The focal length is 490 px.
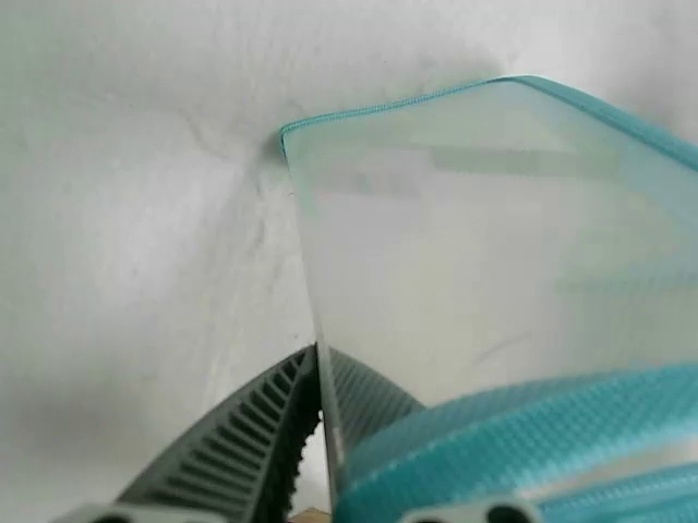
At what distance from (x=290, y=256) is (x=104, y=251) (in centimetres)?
9.7

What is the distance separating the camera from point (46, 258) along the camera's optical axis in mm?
258

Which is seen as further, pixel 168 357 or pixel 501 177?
pixel 168 357

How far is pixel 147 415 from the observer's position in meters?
0.28

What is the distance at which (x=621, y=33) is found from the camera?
0.762 feet

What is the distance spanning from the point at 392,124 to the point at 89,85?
5.82 inches

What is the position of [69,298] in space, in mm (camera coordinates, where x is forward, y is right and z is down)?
(262, -148, 18)

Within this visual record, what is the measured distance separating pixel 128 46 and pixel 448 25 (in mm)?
152

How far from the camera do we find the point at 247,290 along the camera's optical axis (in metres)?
0.26

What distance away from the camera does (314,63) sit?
0.775 ft

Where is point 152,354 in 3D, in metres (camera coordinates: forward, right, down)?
(0.268, -0.107, 0.049)

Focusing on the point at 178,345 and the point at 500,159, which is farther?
the point at 178,345

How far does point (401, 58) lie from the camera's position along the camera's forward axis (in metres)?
0.23

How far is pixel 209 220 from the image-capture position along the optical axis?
25.2 cm

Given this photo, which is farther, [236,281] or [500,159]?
[236,281]

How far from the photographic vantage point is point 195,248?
256 millimetres

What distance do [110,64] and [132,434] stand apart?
196mm
